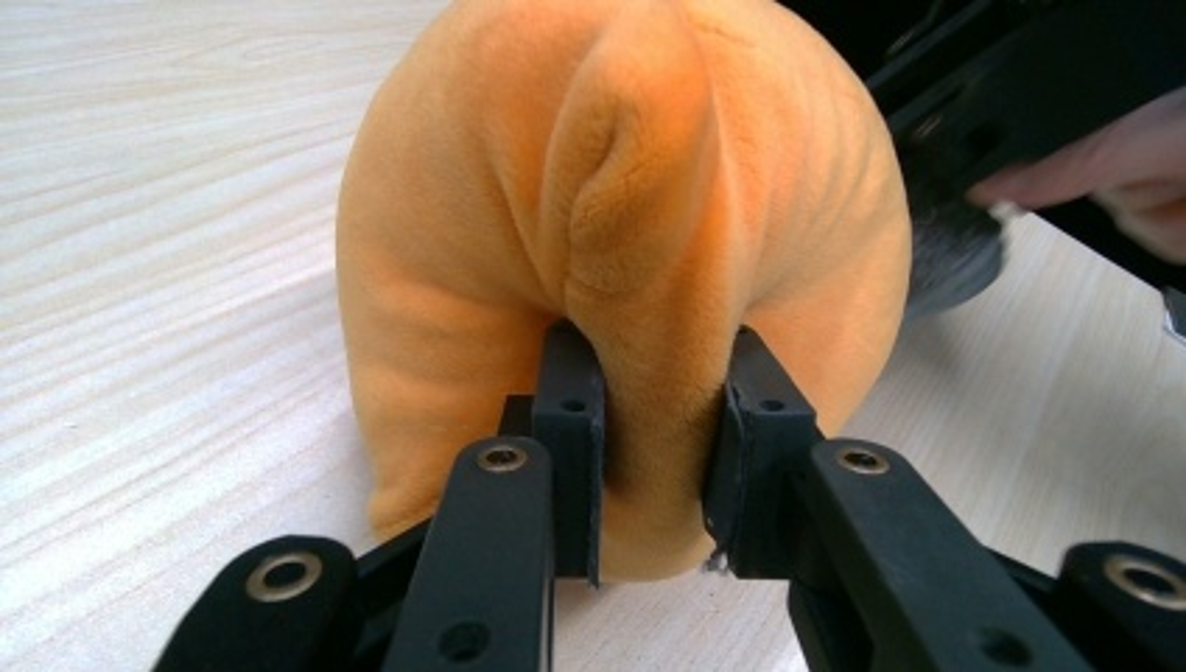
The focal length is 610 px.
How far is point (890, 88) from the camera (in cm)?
19.1
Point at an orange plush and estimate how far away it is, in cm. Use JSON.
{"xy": [625, 175], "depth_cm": 7.1}
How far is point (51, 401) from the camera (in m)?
0.140
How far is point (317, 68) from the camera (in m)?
0.257
